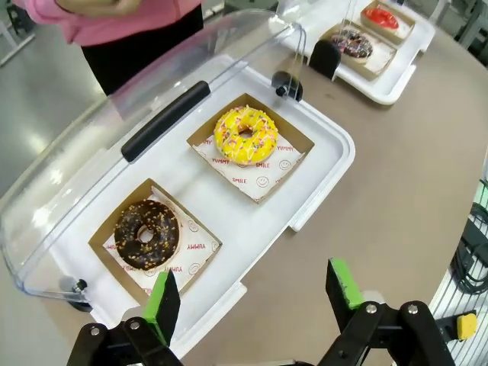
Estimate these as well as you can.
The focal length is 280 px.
Estimate the yellow donut at (242, 150)'s real width, not how big it looks in the image. Tell me briefly.
90 millimetres
